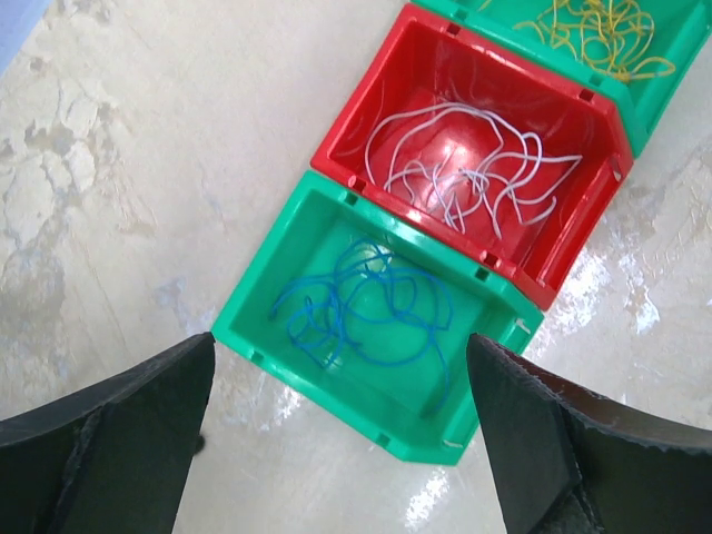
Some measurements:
- need width of the red plastic bin
Roughly is fine.
- Around 5 inches, I'd say.
- Before I go further, how long is the red plastic bin? Roughly is fine.
- Approximately 7 inches.
